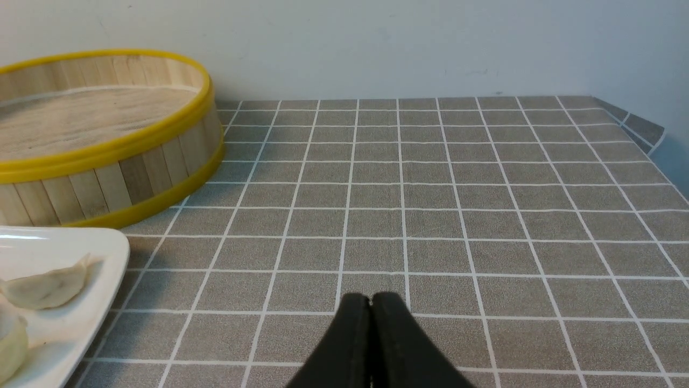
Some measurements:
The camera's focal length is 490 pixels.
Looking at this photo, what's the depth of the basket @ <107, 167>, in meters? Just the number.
0.350
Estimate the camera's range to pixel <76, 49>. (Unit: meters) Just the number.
0.544
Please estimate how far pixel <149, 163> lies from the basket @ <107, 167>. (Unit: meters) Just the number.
0.028
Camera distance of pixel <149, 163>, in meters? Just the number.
0.366
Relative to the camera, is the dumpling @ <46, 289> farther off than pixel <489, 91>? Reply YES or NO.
NO
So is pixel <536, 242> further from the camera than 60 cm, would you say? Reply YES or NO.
NO
